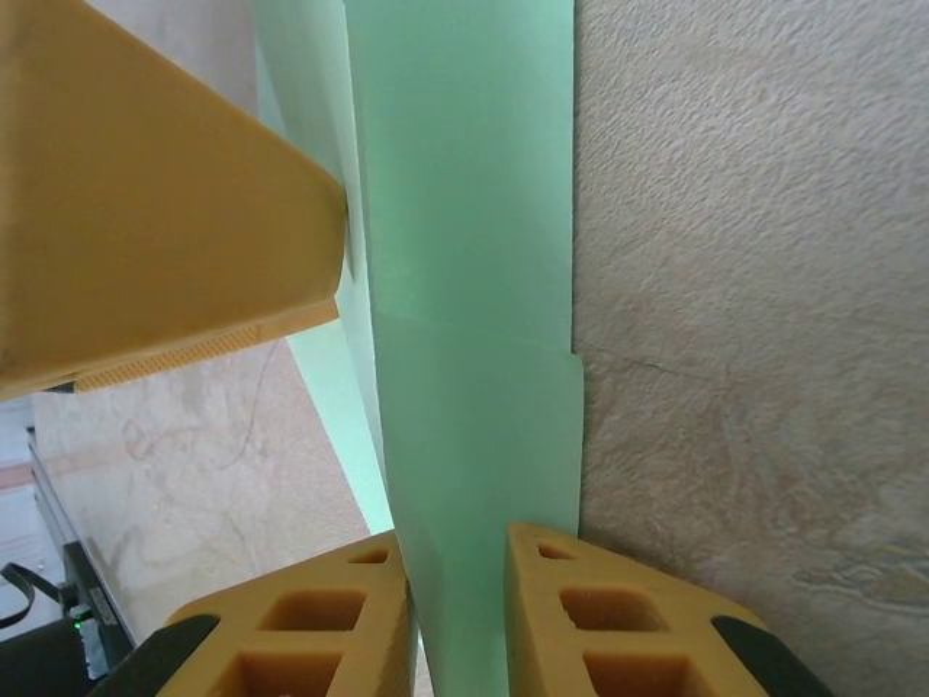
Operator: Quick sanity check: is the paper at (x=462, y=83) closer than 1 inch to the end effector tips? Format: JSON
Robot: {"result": false}
